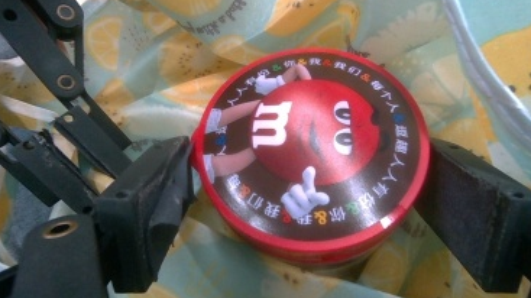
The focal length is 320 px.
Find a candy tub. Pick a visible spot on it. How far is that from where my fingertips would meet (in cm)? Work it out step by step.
Where the fingertips would meet: at (297, 151), depth ≈ 11.2 cm
Candy tub: at (311, 151), depth ≈ 7.4 cm
Forward = object depth − fingertip depth = 7.4 − 11.2 = -3.8 cm
Right of the fingertips ≈ 0.0 cm
Down from the fingertips ≈ -0.2 cm
Total distance = √(forward² + right² + down²) = √((-3.8)² + 0.0² + (-0.2)²) = 3.8 cm
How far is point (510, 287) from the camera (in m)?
0.07
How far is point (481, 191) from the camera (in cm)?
6.5
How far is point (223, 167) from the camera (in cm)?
7.5
